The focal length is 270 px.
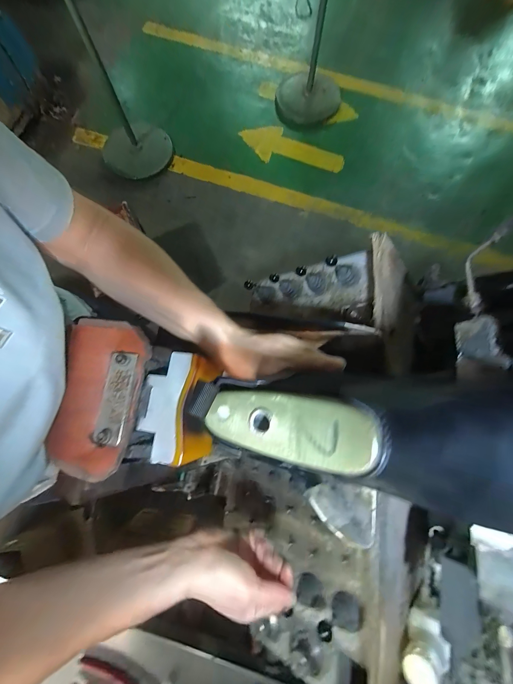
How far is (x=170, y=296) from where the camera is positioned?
0.947 ft

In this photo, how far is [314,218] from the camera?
1.615 m

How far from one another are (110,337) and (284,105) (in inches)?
100.47

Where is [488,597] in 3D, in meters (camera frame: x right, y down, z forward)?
(0.170, 0.187, 0.195)

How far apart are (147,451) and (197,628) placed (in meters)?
0.571

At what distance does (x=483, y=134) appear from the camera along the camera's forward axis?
195.7 centimetres

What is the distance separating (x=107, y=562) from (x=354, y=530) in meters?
0.281

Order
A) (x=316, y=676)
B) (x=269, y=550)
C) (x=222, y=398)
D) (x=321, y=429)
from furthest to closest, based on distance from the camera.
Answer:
(x=316, y=676) > (x=269, y=550) > (x=222, y=398) > (x=321, y=429)

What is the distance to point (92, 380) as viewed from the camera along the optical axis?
0.844ft

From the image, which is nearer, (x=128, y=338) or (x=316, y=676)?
(x=128, y=338)

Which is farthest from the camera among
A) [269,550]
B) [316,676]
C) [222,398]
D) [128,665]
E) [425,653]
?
[128,665]

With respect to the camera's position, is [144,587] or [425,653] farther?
[425,653]

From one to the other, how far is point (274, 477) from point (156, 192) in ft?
6.195

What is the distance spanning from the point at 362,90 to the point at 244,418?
2.725 metres

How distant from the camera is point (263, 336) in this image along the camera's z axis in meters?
0.266

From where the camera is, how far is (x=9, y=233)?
21.6 centimetres

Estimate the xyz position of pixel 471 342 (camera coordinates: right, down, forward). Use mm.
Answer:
(189, 1, 234)

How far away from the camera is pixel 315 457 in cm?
13.4

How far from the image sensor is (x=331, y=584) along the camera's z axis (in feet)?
1.399

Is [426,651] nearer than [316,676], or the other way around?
[426,651]

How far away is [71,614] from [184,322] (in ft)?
0.969

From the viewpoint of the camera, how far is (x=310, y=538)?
1.543 feet

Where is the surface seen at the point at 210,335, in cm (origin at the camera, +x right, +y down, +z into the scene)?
(-4.9, -0.7, 28.1)
